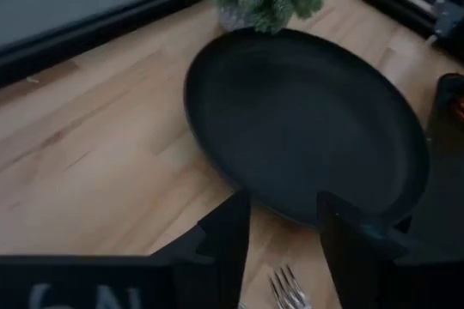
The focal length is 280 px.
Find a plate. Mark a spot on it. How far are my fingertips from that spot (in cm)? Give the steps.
Where the fingertips would meet: pixel (288, 205), depth ≈ 11.0 cm
Plate: pixel (303, 129), depth ≈ 29.0 cm
Forward = object depth − fingertip depth = 29.0 − 11.0 = 18.0 cm
Right of the fingertips ≈ 3.3 cm
Down from the fingertips ≈ -4.8 cm
Distance = √(forward² + right² + down²) = √(18.0² + 3.3² + (-4.8)²) = 18.9 cm
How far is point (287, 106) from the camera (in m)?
0.302
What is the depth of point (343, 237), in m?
0.081
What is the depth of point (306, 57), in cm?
34.1
